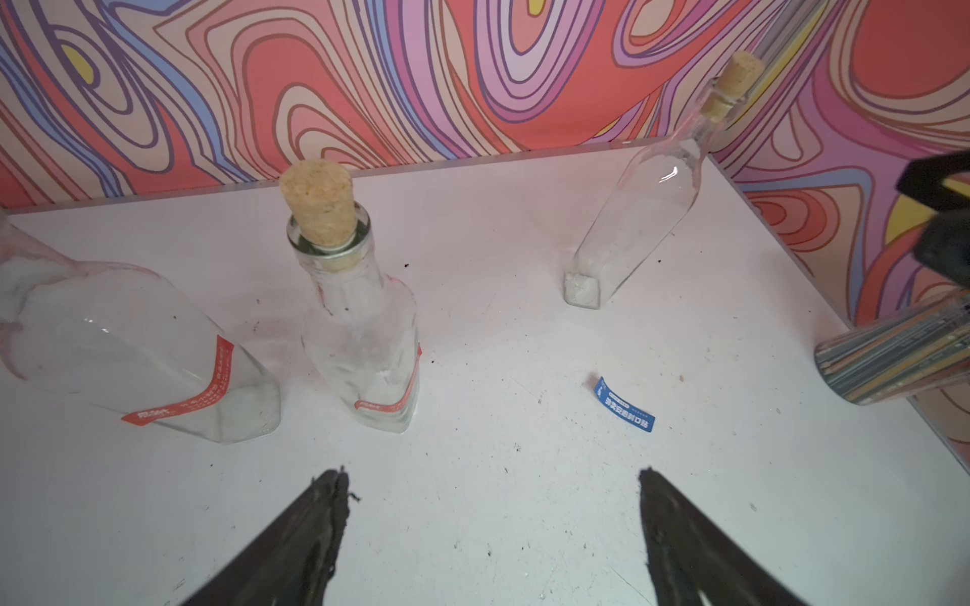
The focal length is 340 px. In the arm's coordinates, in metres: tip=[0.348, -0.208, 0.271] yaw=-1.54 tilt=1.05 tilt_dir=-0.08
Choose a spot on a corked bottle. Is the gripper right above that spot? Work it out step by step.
Corked bottle: pixel (651, 198)
Spot straight below the gripper: (434, 517)
Gap right in the image ≈ 0.161 m
Gap up in the image ≈ 0.219 m
Image right, in the arm's axes = (cos(yaw), sin(yaw)) = (cos(-1.54), sin(-1.54)) = (0.031, -1.000)
Image up, in the arm's axes = (-sin(yaw), cos(yaw)) = (1.000, 0.031)
Move = gap right × image right + gap up × image up = 0.161 × (0.031, -1.000) + 0.219 × (1.000, 0.031) = (0.224, -0.154) m
New position = tip + move = (0.348, -0.208) + (0.224, -0.154) = (0.572, -0.362) m
Distance to move = √(0.224² + (-0.154)²) = 0.272 m
Lined up (within 0.02 m)? 0.272 ≥ 0.02, so no
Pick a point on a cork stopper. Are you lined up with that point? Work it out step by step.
Cork stopper: pixel (314, 182)
Spot straight below the gripper: (434, 517)
Gap right in the image ≈ -0.062 m
Gap up in the image ≈ 0.082 m
Image right, in the arm's axes = (cos(yaw), sin(yaw)) = (cos(-1.54), sin(-1.54)) = (0.031, -1.000)
Image up, in the arm's axes = (-sin(yaw), cos(yaw)) = (1.000, 0.031)
Move = gap right × image right + gap up × image up = -0.062 × (0.031, -1.000) + 0.082 × (1.000, 0.031) = (0.080, 0.065) m
New position = tip + move = (0.348, -0.208) + (0.080, 0.065) = (0.428, -0.143) m
Distance to move = √(0.080² + 0.065²) = 0.103 m
Lined up (within 0.02 m)? 0.103 ≥ 0.02, so no
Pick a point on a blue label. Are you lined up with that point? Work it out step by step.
Blue label: pixel (614, 402)
Spot straight below the gripper: (434, 517)
Gap right in the image ≈ 0.196 m
Gap up in the image ≈ 0.106 m
Image right, in the arm's axes = (cos(yaw), sin(yaw)) = (cos(-1.54), sin(-1.54)) = (0.031, -1.000)
Image up, in the arm's axes = (-sin(yaw), cos(yaw)) = (1.000, 0.031)
Move = gap right × image right + gap up × image up = 0.196 × (0.031, -1.000) + 0.106 × (1.000, 0.031) = (0.112, -0.193) m
New position = tip + move = (0.348, -0.208) + (0.112, -0.193) = (0.460, -0.401) m
Distance to move = √(0.112² + (-0.193)²) = 0.223 m
Lined up (within 0.02 m)? 0.223 ≥ 0.02, so no
